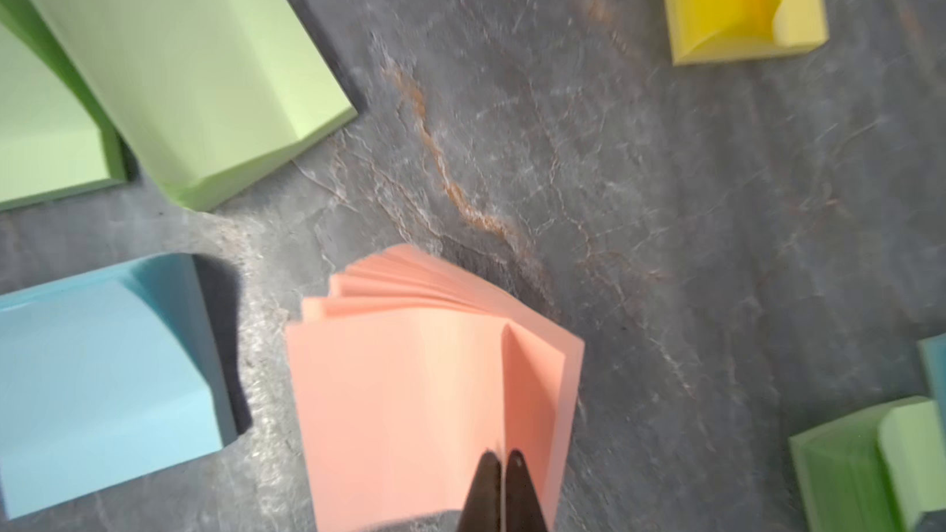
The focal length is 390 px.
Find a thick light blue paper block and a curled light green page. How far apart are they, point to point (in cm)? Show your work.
Thick light blue paper block: at (83, 375), depth ≈ 14.3 cm
Curled light green page: at (194, 55), depth ≈ 15.4 cm
Gap across the image ≈ 12.0 cm
Depth gap = 15.4 − 14.3 = 1.1 cm
Straight-line distance = √(gap across the image² + depth gap²) = √(12.0² + 1.1²) = 12.1 cm
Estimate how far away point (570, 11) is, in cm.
18.9
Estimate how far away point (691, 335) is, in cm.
19.3
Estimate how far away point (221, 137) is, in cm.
15.1
